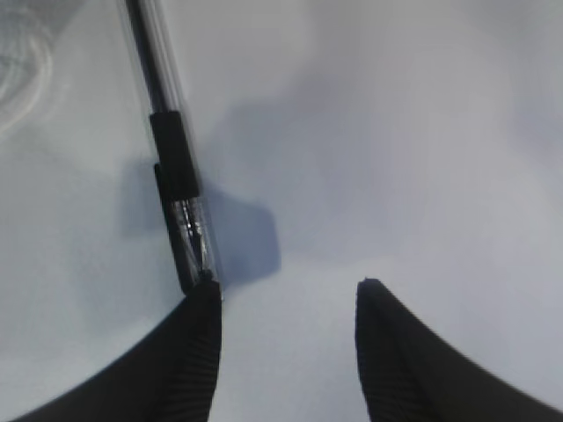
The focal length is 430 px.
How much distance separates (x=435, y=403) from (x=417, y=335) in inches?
0.91

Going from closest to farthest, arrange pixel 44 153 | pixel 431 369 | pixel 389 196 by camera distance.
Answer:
pixel 431 369
pixel 44 153
pixel 389 196

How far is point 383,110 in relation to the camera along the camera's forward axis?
16.2 cm

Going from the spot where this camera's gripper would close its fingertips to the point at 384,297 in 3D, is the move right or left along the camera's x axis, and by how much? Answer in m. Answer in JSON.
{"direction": "right", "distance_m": 0.023}

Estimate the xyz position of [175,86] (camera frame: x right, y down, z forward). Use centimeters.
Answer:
(-3.6, -3.7, 14.6)

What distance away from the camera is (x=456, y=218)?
0.170 m

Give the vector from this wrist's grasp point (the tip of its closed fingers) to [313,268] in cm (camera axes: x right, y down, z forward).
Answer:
(0.9, -0.5, 3.9)

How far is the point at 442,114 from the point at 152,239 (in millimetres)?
117

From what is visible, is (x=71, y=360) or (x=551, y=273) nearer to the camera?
(x=71, y=360)

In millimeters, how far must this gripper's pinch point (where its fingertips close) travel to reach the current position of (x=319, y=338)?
47

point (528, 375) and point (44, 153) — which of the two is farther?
point (528, 375)

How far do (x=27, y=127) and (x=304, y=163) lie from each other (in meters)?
0.091

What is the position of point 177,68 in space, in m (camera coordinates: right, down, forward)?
(-0.035, -0.044, 0.147)

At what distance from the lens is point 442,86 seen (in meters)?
0.167

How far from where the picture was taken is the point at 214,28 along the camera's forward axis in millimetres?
149

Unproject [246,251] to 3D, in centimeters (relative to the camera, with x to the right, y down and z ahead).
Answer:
(-1.2, 1.9, 15.4)

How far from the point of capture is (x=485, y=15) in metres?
0.169

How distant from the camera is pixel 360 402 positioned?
165 mm

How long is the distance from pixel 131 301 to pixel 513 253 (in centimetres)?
14.7

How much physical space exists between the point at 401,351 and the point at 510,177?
0.120 meters

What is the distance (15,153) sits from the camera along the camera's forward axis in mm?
138

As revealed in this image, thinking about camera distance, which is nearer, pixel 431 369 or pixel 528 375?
pixel 431 369

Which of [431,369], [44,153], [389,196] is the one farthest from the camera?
[389,196]

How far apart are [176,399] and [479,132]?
0.147 meters

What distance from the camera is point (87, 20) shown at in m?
0.141

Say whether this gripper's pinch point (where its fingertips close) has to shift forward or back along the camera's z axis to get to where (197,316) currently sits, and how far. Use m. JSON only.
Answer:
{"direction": "back", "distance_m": 0.025}

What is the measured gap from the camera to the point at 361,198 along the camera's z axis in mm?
162
